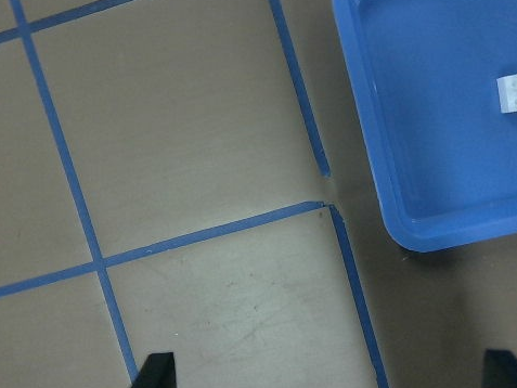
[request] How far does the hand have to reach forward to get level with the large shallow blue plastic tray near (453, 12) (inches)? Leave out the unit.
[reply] 12.6
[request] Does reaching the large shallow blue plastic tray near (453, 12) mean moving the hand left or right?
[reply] right
